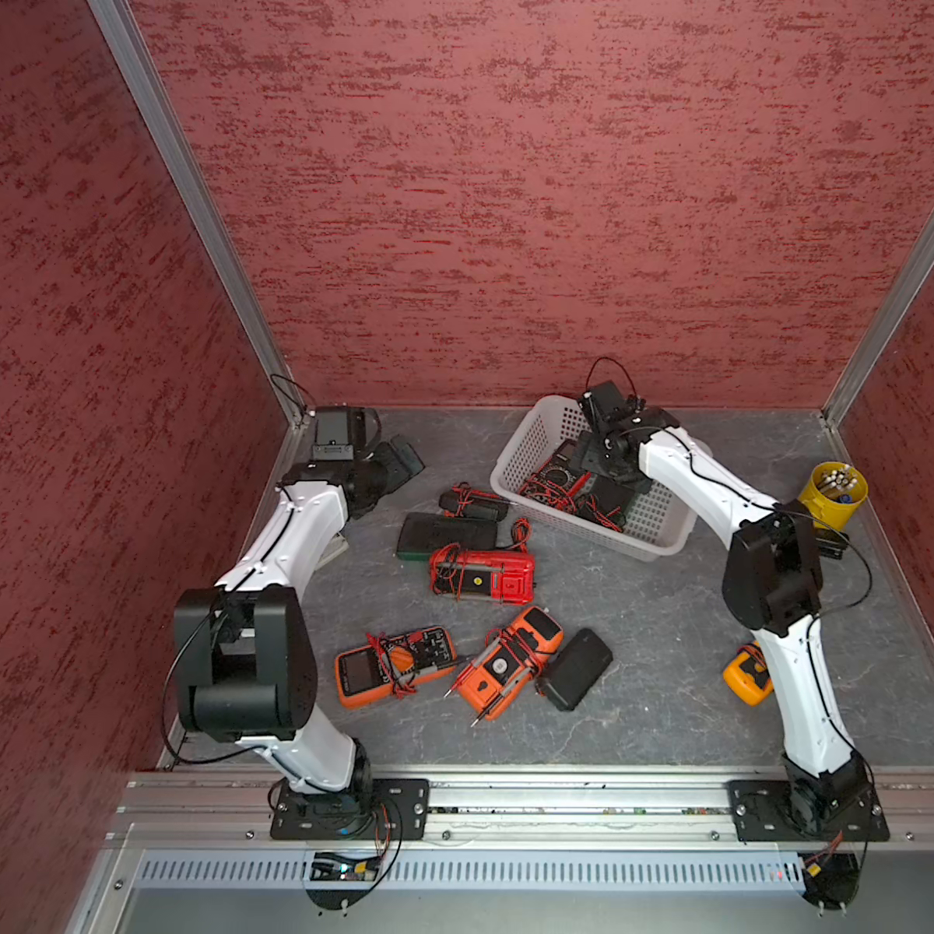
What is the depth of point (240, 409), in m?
1.052
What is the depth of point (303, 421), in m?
1.239
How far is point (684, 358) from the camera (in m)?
1.167
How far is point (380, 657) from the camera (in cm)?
83.0
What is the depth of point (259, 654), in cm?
45.5
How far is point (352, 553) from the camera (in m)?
1.022
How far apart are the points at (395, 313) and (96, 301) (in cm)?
46.9
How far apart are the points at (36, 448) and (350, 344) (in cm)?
58.3
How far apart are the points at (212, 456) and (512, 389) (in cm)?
58.8
